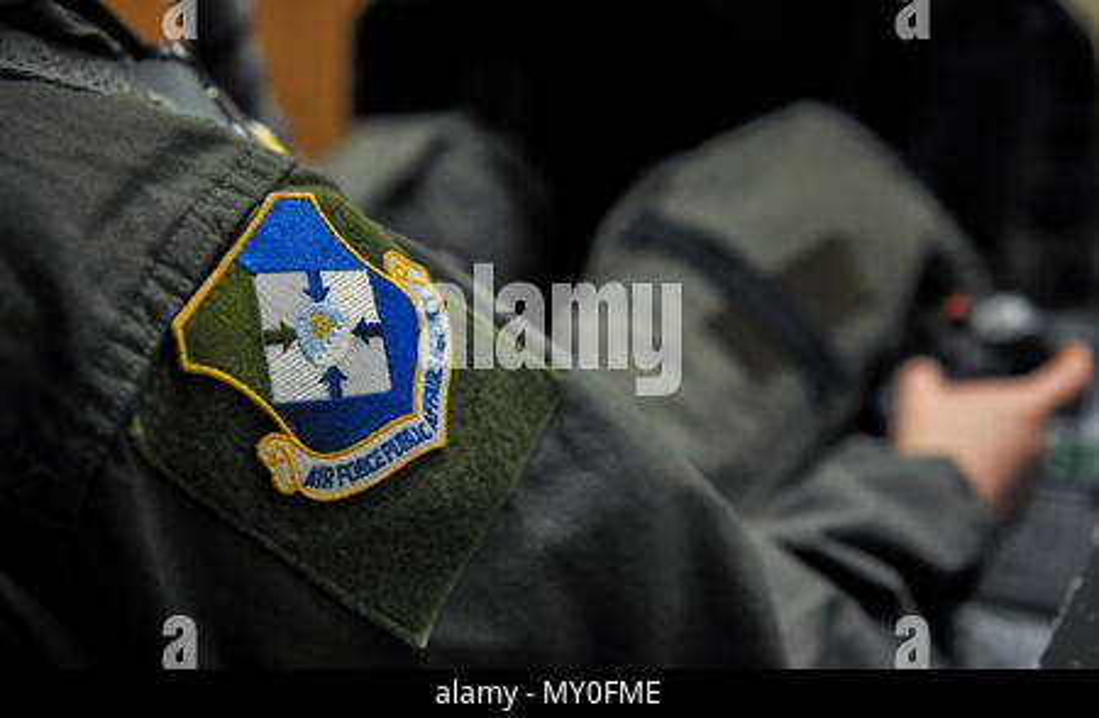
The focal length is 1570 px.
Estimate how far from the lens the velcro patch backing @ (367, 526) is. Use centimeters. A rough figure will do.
44
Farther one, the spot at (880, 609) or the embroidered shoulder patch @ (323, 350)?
spot at (880, 609)
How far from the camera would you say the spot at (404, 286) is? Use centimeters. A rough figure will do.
45
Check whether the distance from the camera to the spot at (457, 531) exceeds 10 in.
Yes.
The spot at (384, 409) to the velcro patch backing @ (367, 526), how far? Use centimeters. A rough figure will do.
3
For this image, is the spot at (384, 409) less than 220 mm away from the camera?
No.
